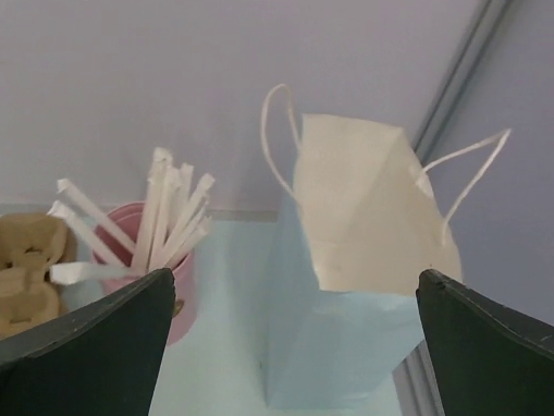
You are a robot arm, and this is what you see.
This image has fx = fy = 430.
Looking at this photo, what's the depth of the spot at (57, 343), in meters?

It's roughly 0.084 m from the lens.

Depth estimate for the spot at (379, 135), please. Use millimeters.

The depth is 459 mm.

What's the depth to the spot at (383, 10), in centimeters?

Around 48.0 cm.

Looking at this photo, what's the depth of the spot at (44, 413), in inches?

2.9 in.

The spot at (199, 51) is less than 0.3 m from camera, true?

Nope

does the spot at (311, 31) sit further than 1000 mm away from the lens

Nope

